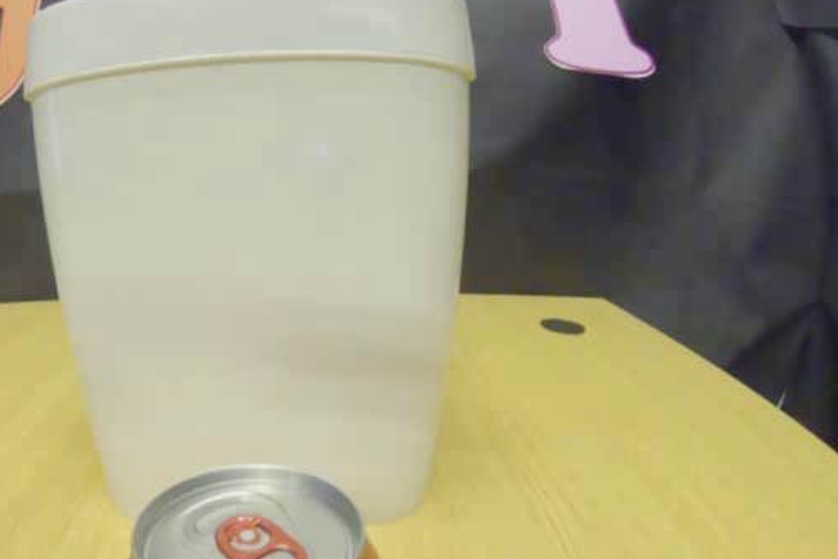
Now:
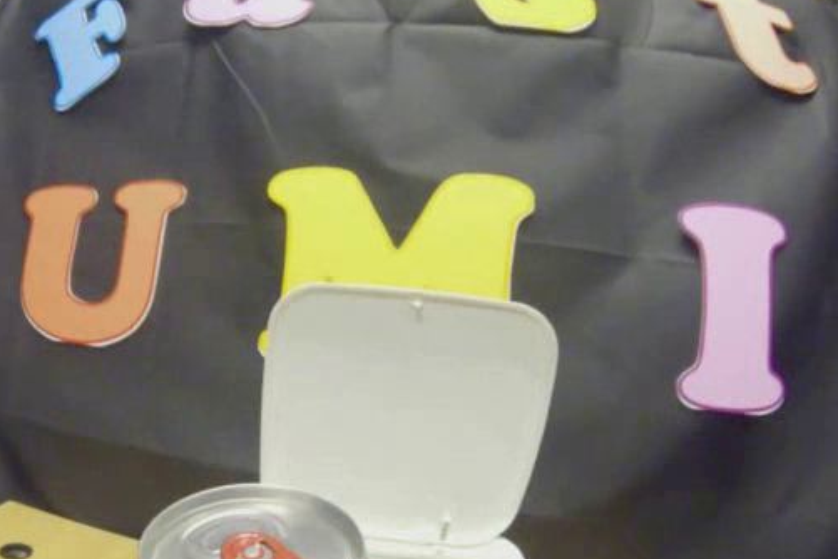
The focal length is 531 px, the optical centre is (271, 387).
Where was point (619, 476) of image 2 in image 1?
[513, 145]
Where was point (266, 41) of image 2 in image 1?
out of view
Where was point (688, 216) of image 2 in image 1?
out of view
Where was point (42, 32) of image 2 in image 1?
out of view
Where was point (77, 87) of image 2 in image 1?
out of view
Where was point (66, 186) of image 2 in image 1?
out of view
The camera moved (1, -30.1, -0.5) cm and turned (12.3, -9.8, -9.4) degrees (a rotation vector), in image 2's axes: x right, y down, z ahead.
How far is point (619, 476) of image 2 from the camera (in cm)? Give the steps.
Match in image 1: (513, 145)
Lens distortion: too large to triangulate
Depth ~ 57.1 cm
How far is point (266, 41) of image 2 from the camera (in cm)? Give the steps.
Match in image 1: out of view, so can't triangulate
Depth ~ 65.9 cm
